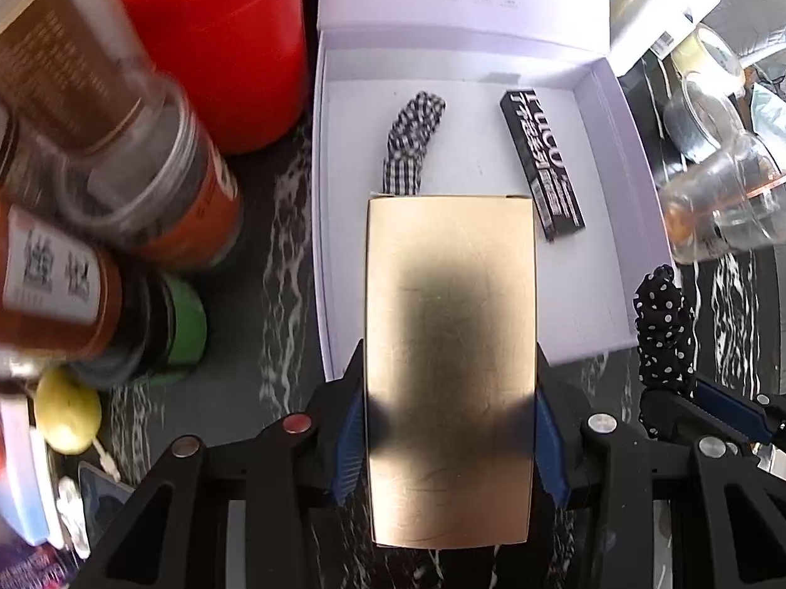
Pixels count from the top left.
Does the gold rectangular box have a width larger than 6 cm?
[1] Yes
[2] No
[2] No

